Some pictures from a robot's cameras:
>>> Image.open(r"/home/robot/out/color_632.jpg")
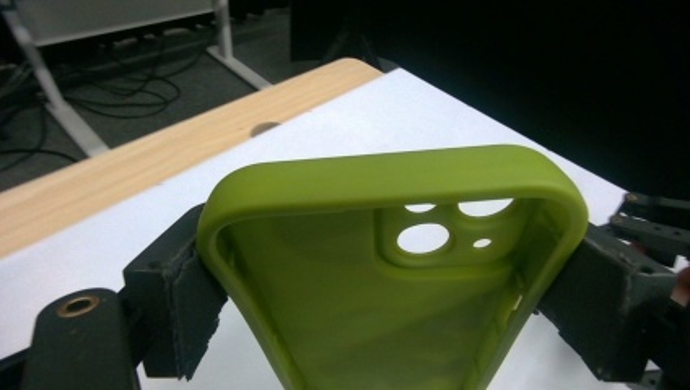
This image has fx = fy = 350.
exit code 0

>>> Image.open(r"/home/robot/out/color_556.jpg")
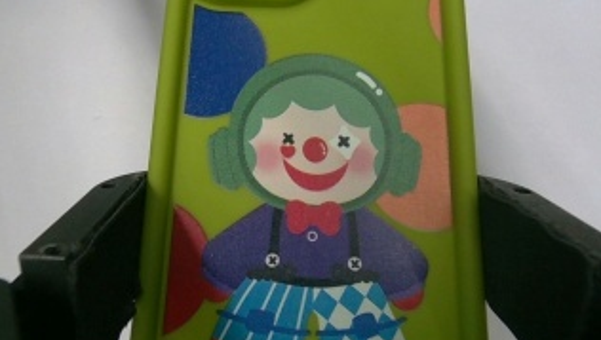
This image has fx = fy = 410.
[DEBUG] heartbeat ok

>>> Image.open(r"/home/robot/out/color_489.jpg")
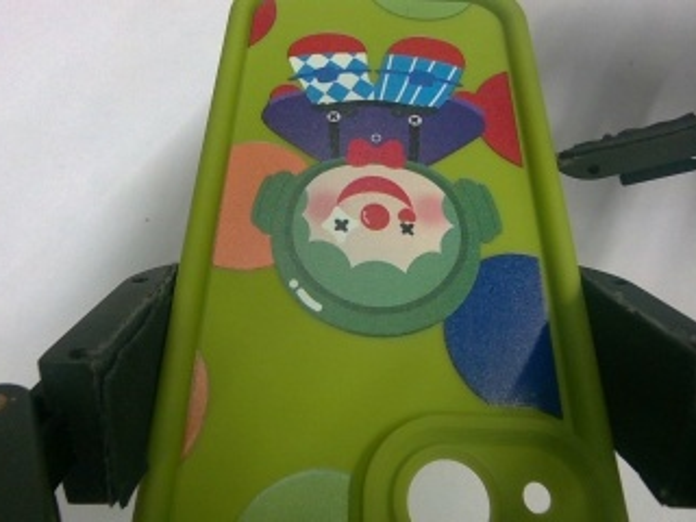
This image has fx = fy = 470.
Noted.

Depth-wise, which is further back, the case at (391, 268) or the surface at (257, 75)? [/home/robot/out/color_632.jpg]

surface at (257, 75)

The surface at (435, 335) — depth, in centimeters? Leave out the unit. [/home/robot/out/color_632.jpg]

10.4

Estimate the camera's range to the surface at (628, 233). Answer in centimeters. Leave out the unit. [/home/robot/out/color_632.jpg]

25.0

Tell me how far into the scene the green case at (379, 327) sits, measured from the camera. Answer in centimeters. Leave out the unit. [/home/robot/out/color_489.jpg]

7.7

